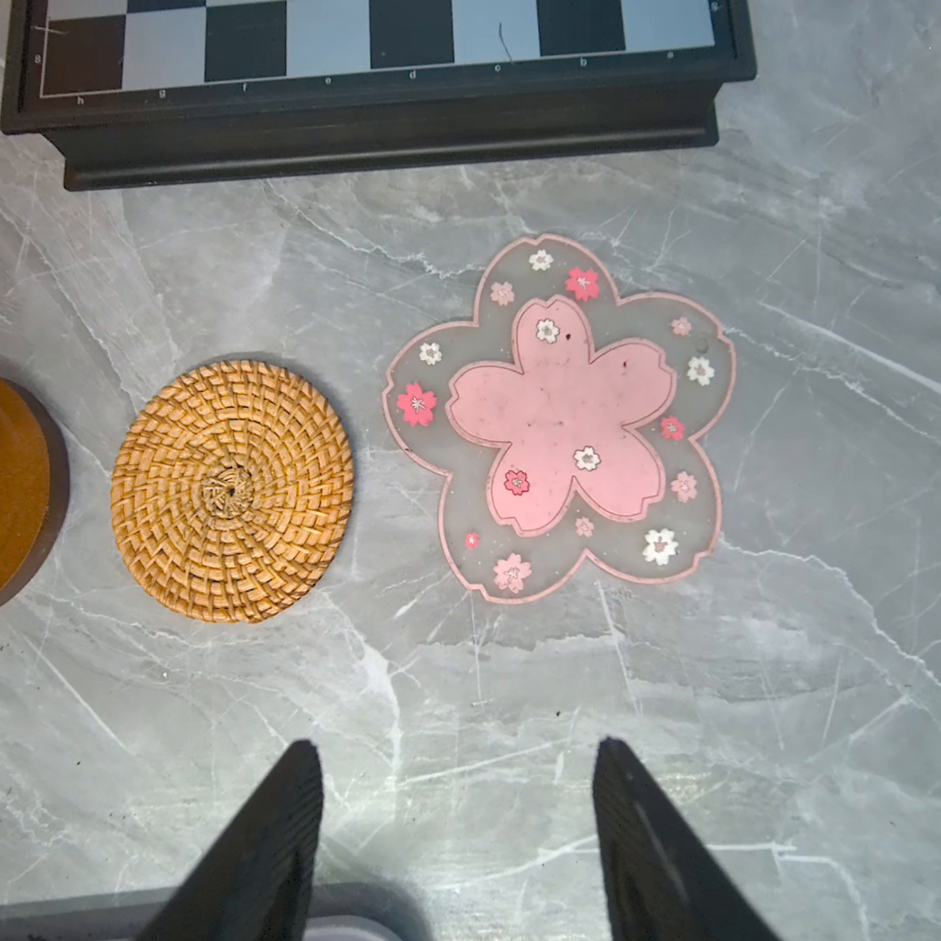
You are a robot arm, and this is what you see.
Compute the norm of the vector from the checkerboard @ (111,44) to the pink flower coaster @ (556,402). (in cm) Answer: about 24.2 centimeters
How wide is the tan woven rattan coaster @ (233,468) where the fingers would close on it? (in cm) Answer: about 10.5 centimeters
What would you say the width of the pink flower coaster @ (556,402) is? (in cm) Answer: about 14.9 centimeters
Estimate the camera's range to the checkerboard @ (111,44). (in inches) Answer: about 9.1 inches
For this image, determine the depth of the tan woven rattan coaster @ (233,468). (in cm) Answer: about 23.4 centimeters
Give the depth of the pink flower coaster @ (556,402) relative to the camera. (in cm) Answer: about 23.7 centimeters
